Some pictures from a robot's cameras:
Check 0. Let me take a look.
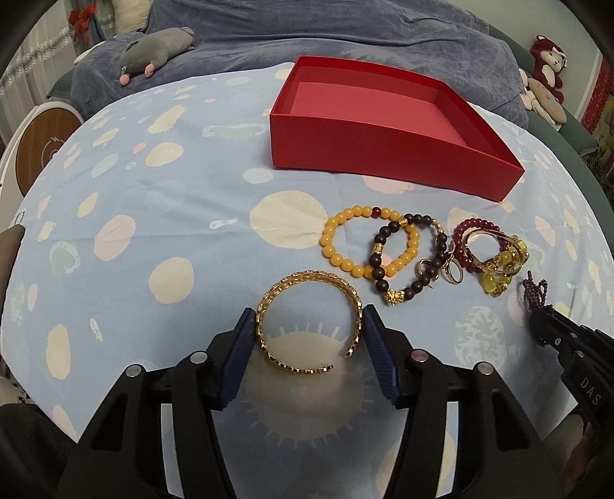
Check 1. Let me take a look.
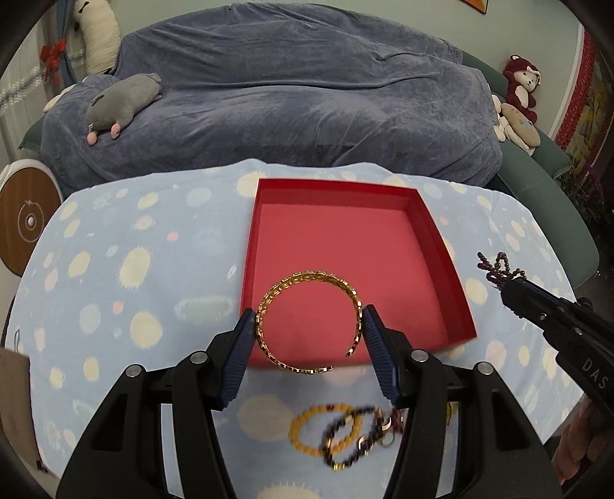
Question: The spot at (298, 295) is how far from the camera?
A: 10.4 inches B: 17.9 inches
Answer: A

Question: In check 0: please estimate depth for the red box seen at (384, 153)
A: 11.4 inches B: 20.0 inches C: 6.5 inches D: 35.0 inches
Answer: C

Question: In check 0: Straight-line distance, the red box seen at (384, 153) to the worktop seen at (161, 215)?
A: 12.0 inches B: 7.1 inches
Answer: B

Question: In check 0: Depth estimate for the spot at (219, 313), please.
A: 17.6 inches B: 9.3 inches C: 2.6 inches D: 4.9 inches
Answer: D

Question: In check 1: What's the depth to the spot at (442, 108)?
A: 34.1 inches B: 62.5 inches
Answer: A

